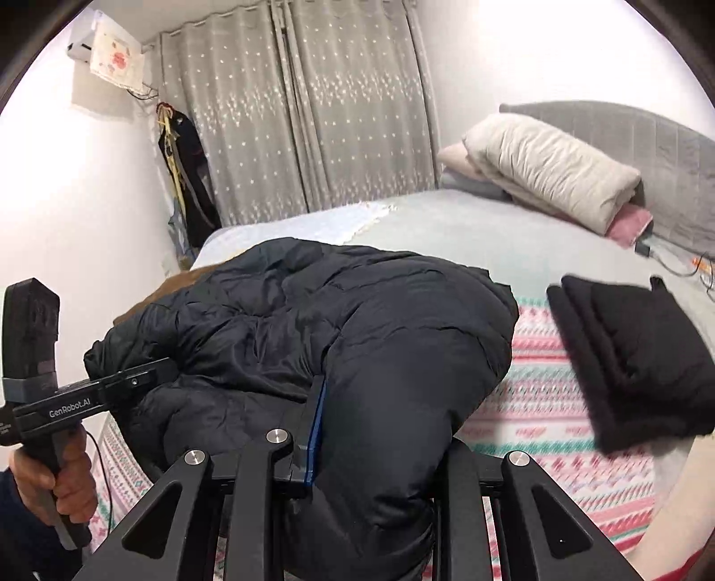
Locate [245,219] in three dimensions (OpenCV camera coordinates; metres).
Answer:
(-0.921, -0.762, 1.985)

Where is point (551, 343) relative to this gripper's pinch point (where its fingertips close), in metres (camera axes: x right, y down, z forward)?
(0.269, 0.003, 0.198)

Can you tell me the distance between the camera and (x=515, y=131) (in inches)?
36.74

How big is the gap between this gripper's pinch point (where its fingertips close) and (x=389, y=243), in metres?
0.678

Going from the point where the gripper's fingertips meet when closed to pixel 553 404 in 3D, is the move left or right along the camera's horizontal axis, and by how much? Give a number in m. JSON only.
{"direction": "right", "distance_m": 0.215}

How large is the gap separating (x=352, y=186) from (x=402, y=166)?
514 millimetres

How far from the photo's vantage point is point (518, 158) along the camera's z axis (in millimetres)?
937

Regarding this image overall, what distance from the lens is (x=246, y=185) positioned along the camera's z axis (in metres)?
1.871

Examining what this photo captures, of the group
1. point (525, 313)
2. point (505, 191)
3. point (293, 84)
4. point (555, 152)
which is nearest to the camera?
point (525, 313)

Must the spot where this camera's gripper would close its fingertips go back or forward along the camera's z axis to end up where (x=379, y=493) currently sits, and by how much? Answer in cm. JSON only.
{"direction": "back", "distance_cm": 6.4}

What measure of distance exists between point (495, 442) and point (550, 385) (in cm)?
11.1

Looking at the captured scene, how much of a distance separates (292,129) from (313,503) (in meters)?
2.364

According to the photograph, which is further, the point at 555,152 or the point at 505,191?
the point at 505,191

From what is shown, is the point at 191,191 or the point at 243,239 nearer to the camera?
the point at 243,239

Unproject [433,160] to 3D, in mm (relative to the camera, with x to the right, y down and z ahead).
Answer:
(685, -1471, 2289)

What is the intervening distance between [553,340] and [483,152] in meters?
1.122

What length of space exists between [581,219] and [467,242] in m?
0.622

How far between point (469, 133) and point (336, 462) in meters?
1.505

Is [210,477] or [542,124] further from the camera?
[542,124]

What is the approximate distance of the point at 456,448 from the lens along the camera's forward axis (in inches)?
2.89

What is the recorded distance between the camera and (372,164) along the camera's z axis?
84.59 inches

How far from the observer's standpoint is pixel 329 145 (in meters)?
1.958

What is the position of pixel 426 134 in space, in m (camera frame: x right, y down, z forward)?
(0.607, -1.694, 2.152)

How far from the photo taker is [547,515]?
0.046m

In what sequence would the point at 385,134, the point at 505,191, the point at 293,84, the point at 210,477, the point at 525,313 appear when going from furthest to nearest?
the point at 385,134 → the point at 293,84 → the point at 505,191 → the point at 525,313 → the point at 210,477

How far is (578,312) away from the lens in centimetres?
34.9

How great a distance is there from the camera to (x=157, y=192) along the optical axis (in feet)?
5.437
